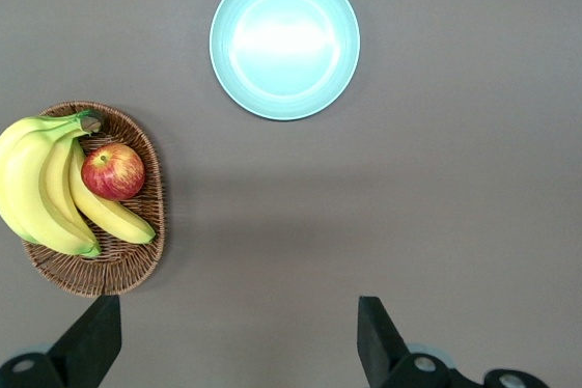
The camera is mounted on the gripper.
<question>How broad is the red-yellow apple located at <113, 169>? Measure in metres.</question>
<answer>Roughly 0.073 metres.</answer>
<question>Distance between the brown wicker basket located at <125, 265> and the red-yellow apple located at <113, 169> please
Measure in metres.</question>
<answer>Looks like 0.163 metres.</answer>
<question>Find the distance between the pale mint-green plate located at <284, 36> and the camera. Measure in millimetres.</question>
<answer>About 541 millimetres.</answer>
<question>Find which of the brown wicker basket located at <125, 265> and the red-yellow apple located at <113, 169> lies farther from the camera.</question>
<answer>The brown wicker basket is the more distant one.</answer>
